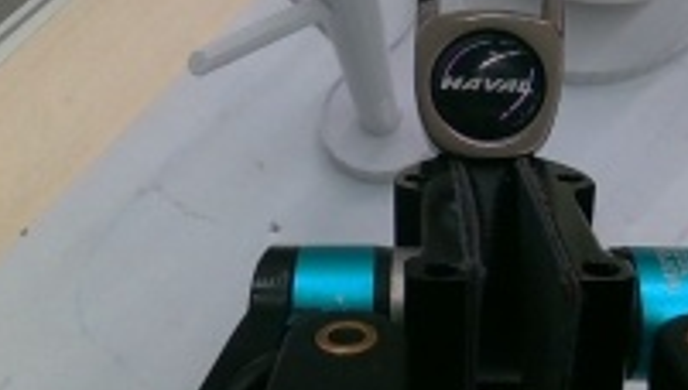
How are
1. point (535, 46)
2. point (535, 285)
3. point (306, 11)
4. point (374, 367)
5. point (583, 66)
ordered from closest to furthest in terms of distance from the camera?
point (374, 367), point (535, 285), point (535, 46), point (306, 11), point (583, 66)

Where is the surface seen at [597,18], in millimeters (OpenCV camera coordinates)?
(124, -86, 350)

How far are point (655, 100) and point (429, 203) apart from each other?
29.2cm

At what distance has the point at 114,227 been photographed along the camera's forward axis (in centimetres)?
37.1

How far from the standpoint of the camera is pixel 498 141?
13.0 centimetres

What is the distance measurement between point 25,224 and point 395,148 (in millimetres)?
194

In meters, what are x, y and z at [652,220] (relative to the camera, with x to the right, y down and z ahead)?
(0.145, 0.012, 0.338)

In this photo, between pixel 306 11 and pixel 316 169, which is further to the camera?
pixel 316 169

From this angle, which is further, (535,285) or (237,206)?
(237,206)

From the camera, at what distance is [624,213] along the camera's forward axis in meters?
0.340

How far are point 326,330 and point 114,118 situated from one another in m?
0.353

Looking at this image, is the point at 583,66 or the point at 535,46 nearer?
the point at 535,46

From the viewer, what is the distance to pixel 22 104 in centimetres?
41.3

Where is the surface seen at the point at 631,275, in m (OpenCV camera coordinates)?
(0.031, 0.009, 0.078)

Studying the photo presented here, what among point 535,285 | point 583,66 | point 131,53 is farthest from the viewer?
point 131,53

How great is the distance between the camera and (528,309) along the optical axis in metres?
0.096

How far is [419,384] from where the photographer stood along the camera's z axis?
0.080 metres

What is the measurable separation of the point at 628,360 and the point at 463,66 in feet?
0.210

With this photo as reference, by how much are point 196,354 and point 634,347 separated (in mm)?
293

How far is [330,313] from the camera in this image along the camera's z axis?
0.076 meters

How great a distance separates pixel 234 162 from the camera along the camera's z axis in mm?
372

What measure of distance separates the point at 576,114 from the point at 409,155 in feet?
0.283

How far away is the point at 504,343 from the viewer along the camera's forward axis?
0.102 meters
